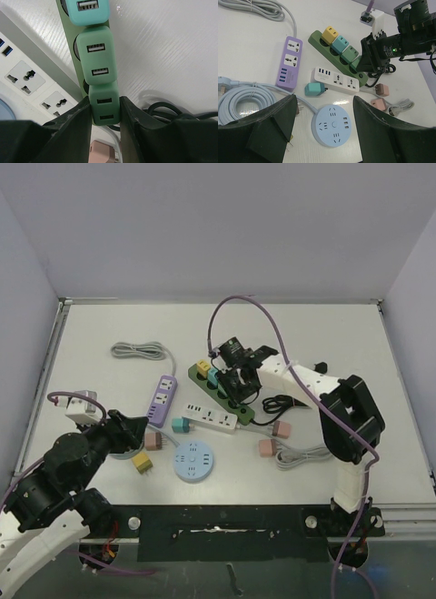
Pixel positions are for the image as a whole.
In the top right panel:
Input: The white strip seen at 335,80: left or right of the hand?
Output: Right.
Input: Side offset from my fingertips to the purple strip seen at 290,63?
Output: 99 mm to the left.
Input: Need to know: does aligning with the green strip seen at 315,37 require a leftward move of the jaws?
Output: Yes.
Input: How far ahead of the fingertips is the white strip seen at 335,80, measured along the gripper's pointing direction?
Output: About 178 mm.
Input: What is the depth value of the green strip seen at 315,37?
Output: About 430 mm.
